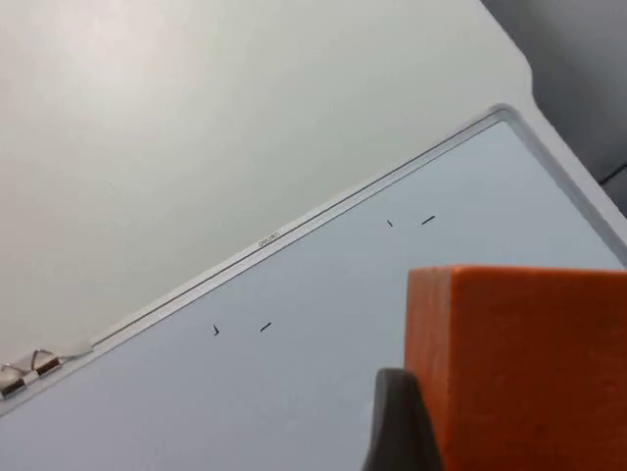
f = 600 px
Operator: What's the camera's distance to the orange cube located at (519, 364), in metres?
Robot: About 0.092 metres from the camera.
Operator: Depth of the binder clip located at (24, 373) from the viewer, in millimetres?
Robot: 482 millimetres.
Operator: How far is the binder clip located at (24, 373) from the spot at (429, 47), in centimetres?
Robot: About 51.0 centimetres, straight-line.
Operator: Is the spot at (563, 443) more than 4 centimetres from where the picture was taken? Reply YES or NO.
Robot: YES
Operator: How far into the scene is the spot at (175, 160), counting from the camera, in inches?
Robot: The depth is 22.3 inches.
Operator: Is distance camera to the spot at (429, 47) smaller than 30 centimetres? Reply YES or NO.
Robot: NO
